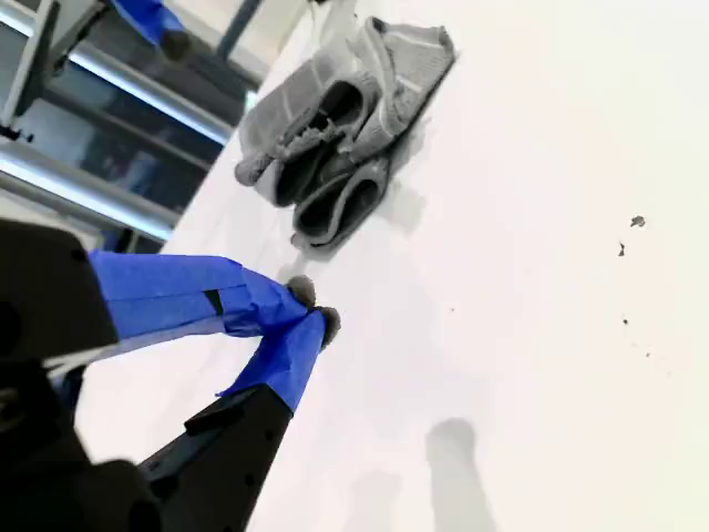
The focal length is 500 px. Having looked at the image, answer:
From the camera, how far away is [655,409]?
0.121m

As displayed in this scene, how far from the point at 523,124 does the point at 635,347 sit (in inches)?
3.94

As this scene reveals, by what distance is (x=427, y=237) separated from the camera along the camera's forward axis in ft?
0.729

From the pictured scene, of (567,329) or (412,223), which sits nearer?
(567,329)

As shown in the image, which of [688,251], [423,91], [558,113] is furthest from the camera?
[423,91]

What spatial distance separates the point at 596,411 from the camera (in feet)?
0.434

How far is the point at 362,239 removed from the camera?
0.270m

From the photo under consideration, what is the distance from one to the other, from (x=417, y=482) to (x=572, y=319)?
7.7 cm

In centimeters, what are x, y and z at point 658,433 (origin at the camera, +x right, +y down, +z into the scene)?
(7.1, 4.0, 11.8)

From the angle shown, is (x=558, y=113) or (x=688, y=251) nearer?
(x=688, y=251)

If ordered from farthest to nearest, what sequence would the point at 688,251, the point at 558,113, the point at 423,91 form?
the point at 423,91 → the point at 558,113 → the point at 688,251

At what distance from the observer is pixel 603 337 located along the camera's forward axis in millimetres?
138

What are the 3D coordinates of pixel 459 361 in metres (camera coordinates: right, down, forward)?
(0.036, 0.034, 0.178)

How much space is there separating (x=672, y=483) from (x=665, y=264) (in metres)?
0.053

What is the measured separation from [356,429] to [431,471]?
0.048 meters

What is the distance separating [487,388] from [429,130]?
142mm

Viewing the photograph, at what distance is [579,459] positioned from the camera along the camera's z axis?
131mm

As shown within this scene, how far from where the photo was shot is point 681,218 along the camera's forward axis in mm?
130

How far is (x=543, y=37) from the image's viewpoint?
204 millimetres

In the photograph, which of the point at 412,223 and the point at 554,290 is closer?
the point at 554,290

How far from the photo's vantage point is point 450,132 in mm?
238

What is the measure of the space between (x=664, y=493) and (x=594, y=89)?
4.96 inches

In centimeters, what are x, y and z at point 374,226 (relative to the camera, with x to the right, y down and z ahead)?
(0.9, -2.1, 26.6)
